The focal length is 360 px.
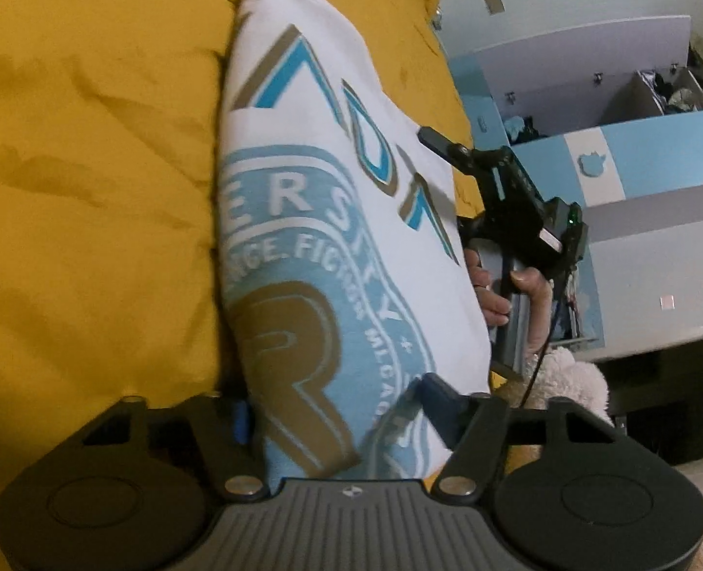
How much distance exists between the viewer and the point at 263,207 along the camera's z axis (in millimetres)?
131

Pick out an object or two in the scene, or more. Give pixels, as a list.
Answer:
- folded white T-shirt (330, 239)
- yellow bed (80, 186)

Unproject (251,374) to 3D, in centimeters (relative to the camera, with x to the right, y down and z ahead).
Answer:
(-3.3, 2.9, 11.5)

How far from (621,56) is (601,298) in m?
1.51

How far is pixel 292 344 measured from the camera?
0.384 feet

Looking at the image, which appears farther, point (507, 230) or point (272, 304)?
point (507, 230)

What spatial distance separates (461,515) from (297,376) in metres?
0.07

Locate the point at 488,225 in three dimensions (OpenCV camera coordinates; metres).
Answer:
(0.140, -0.061, 0.354)

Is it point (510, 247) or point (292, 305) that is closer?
point (292, 305)

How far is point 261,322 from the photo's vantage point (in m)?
0.12

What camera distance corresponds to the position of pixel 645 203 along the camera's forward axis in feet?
4.71

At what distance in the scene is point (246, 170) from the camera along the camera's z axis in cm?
13.4

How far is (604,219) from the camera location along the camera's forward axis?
5.340 ft

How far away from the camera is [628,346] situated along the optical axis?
1805 mm

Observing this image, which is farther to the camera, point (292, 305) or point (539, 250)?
point (539, 250)

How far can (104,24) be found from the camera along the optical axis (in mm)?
88

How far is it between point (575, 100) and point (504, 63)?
61.8cm

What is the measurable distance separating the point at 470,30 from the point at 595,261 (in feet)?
5.45
